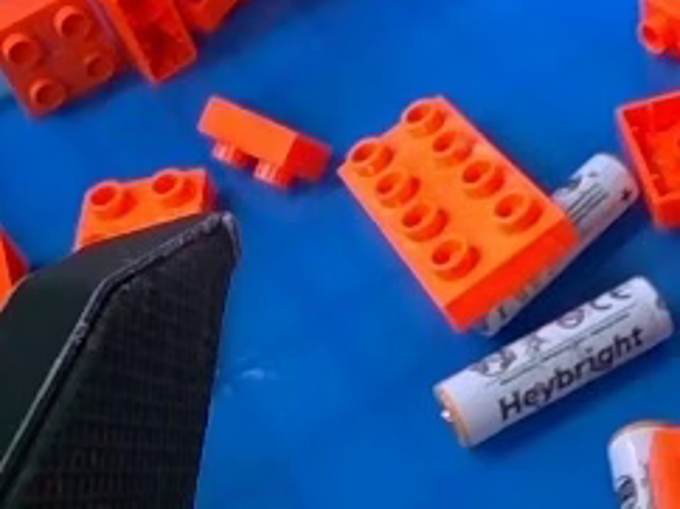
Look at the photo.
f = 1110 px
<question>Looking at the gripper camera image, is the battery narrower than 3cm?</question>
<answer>Yes</answer>
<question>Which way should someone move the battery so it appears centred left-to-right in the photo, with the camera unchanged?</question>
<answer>left</answer>
